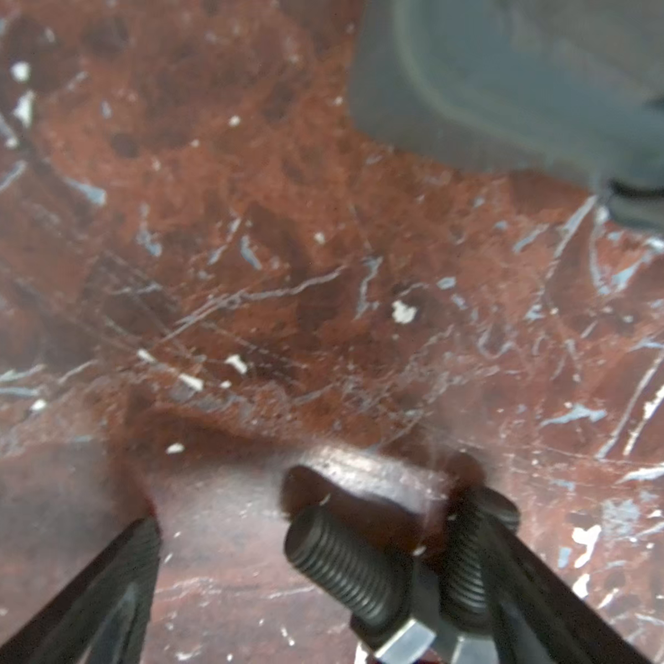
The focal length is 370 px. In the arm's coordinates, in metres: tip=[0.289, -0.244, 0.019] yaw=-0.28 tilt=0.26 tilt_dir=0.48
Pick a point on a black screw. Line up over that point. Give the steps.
Black screw: at (328, 551)
Spot straight below the gripper: (318, 546)
Error right in the image ≈ 0.003 m
Error up in the image ≈ 0.001 m
Image right, in the arm's axes = (cos(yaw), sin(yaw)) = (cos(-0.28), sin(-0.28)) = (0.961, -0.276)
Image up, in the arm's axes = (-sin(yaw), cos(yaw)) = (0.276, 0.961)
Move = error right × image right + error up × image up = 0.003 × (0.961, -0.276) + 0.001 × (0.276, 0.961) = (0.003, 0.000) m
Target = tip + move = (0.289, -0.244) + (0.003, 0.000) = (0.292, -0.244) m
Distance to move = √(0.003² + 0.000²) = 0.003 m
Lined up already (within 0.02 m)? 0.003 < 0.02, so yes
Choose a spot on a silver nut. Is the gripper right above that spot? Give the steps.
Silver nut: at (406, 642)
Spot straight below the gripper: (318, 546)
Error right in the image ≈ 0.020 m
Error up in the image ≈ -0.020 m
Image right, in the arm's axes = (cos(yaw), sin(yaw)) = (cos(-0.28), sin(-0.28)) = (0.961, -0.276)
Image up, in the arm's axes = (-sin(yaw), cos(yaw)) = (0.276, 0.961)
Move = error right × image right + error up × image up = 0.020 × (0.961, -0.276) + (-0.020) × (0.276, 0.961) = (0.014, -0.025) m
Target = tip + move = (0.289, -0.244) + (0.014, -0.025) = (0.303, -0.269) m
Distance to move = √(0.014² + (-0.025)²) = 0.029 m
Lined up (within 0.02 m)? 0.029 ≥ 0.02, so no
